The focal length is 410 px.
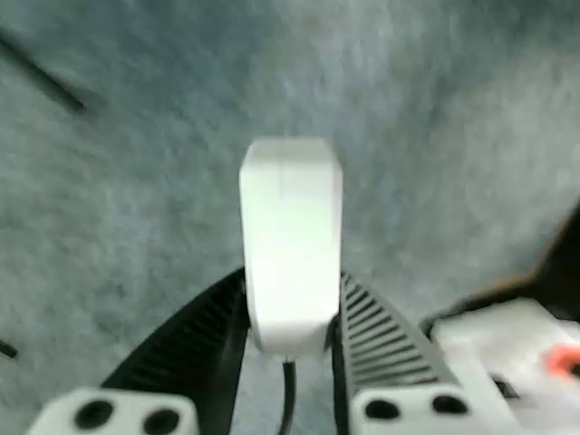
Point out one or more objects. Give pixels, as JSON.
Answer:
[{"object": "white connector block", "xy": [290, 227]}]

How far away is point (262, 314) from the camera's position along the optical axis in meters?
0.105

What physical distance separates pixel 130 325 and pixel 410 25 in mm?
193

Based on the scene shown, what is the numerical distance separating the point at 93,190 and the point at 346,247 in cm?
11.8

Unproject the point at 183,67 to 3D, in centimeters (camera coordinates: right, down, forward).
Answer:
(-4.1, -5.8, 15.9)

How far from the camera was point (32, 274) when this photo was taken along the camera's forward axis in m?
0.199

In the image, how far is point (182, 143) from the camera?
172 millimetres

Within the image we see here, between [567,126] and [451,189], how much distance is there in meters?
0.053

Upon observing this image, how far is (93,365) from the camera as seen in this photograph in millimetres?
229

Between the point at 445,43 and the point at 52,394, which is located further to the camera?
the point at 52,394

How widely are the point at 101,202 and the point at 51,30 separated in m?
0.070

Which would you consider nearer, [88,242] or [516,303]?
[88,242]

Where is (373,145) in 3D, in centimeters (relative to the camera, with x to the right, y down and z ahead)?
(3.6, -3.1, 17.5)

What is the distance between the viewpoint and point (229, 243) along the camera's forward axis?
196 millimetres

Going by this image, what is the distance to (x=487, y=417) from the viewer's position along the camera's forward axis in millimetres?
71

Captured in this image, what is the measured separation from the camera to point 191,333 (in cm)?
9.7

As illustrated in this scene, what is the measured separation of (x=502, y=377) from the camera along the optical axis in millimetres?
207

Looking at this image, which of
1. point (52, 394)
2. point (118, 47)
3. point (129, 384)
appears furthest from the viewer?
point (52, 394)
